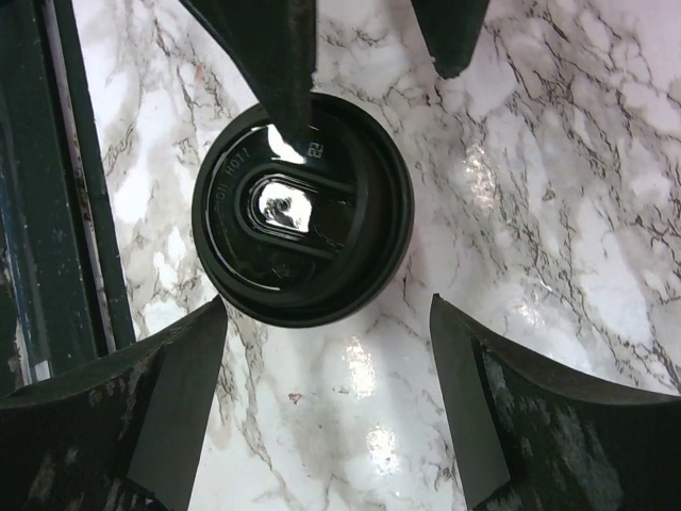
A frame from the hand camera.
Question: Which one is farther, camera-wise: the spot at pixel 371,228 or the spot at pixel 101,234?
Answer: The spot at pixel 101,234.

Question: Which one is farther, camera-wise: the spot at pixel 363,491 or the spot at pixel 276,214?
Answer: The spot at pixel 363,491.

Question: Which one is farther, camera-wise: the spot at pixel 213,172 or the spot at pixel 150,213?
Answer: The spot at pixel 150,213.

Question: Give me the range from the camera to the spot at pixel 324,273.
Answer: 141 mm.

Question: how far away is the spot at pixel 101,234 from the spot at pixel 363,491
Answer: 251 mm.

Question: How much is the distance from the spot at pixel 213,172 to the spot at pixel 150,213?
Answer: 157 mm.

